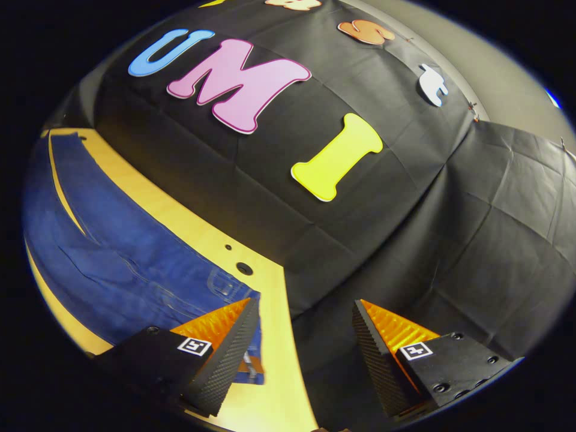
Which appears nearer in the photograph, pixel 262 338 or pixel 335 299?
pixel 262 338

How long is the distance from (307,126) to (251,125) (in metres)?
0.159

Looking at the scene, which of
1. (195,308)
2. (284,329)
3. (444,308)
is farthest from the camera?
(444,308)

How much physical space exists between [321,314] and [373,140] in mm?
806

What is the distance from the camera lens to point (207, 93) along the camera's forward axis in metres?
0.416

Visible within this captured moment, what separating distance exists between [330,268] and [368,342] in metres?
0.693

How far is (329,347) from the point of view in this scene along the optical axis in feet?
1.979

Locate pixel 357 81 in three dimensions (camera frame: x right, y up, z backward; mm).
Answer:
(213, 503, -449)

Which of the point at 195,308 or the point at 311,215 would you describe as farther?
the point at 311,215

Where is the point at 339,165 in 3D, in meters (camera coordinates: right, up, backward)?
(0.158, 0.179, -0.559)

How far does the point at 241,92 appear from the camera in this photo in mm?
426

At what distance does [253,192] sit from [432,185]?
0.710m

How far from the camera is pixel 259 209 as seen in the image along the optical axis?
0.607 m

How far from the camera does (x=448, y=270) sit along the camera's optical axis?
1.785 feet

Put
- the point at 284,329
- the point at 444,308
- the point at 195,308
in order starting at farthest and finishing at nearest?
the point at 444,308 → the point at 284,329 → the point at 195,308

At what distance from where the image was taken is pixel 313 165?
550 mm

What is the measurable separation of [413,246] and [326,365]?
68.1 cm

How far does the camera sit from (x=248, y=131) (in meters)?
0.485

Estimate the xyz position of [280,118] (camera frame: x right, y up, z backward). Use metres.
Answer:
(-0.027, 0.313, -0.480)

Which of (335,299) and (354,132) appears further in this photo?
(335,299)

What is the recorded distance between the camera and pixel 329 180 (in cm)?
57.8

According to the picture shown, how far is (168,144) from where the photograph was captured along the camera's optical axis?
480 mm

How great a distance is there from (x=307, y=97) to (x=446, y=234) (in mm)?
763
